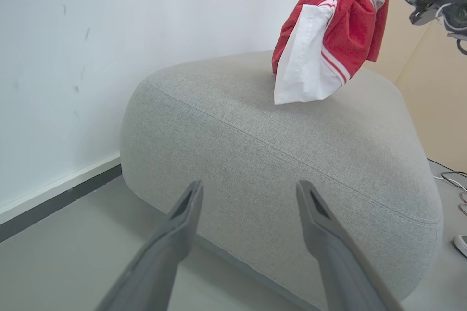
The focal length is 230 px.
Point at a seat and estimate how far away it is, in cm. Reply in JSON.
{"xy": [276, 155], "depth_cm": 32.2}
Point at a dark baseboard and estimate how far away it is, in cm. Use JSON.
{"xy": [27, 213], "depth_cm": 42.1}
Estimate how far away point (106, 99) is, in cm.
46.8
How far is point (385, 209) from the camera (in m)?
0.30
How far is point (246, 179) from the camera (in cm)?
33.2
